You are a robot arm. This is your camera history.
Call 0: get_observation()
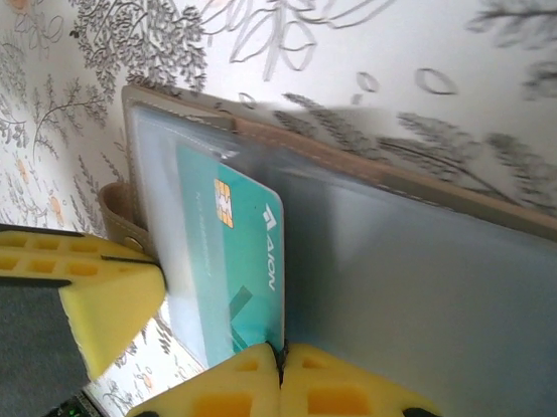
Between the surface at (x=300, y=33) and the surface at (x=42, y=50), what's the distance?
Approx. 6.2 inches
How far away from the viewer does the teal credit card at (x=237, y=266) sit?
Approx. 3.8 inches
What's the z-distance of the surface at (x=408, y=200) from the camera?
Approx. 2.7 inches
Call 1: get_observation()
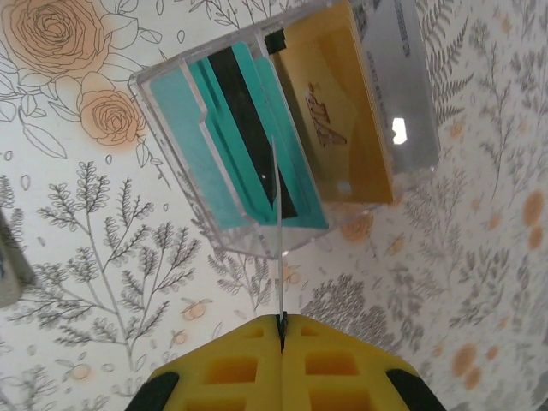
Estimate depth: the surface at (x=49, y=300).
Approx. 6.6 inches
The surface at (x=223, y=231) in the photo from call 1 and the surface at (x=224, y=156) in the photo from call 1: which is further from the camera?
The surface at (x=223, y=231) in the photo from call 1
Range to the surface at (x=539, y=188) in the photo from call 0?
Approx. 2.4 inches
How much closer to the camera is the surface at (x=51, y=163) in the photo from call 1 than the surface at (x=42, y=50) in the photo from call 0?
1.1 inches
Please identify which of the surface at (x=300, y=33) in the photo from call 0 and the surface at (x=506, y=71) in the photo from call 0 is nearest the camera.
The surface at (x=506, y=71) in the photo from call 0
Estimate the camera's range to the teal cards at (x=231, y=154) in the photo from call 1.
Approx. 6.5 inches
